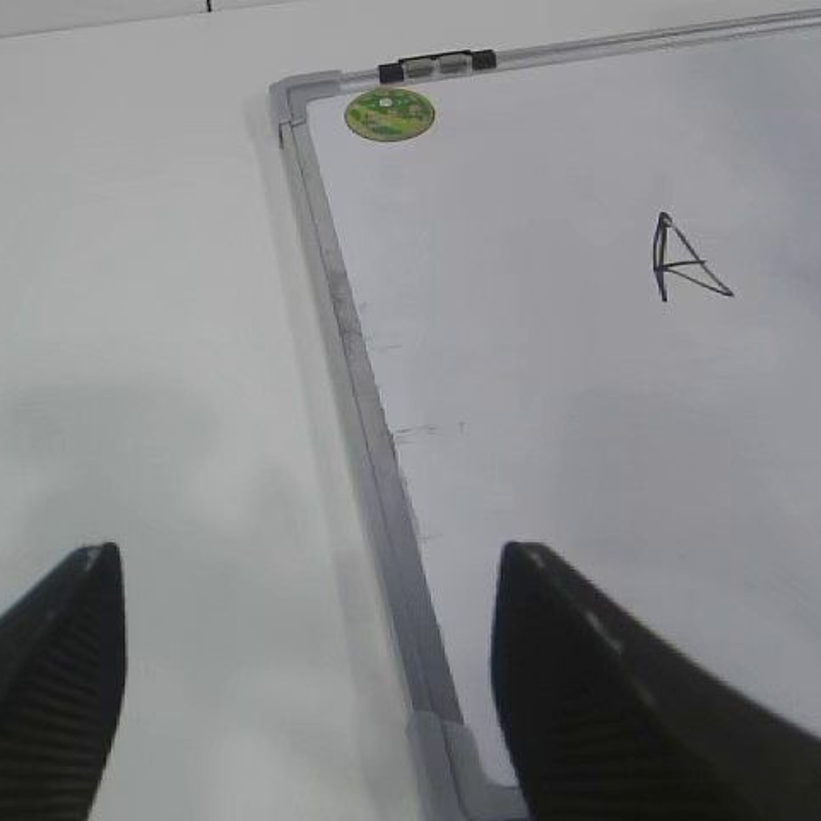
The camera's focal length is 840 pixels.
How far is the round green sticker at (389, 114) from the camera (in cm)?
50.0
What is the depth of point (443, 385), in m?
0.38
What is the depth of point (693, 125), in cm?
48.4
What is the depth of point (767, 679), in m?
0.29
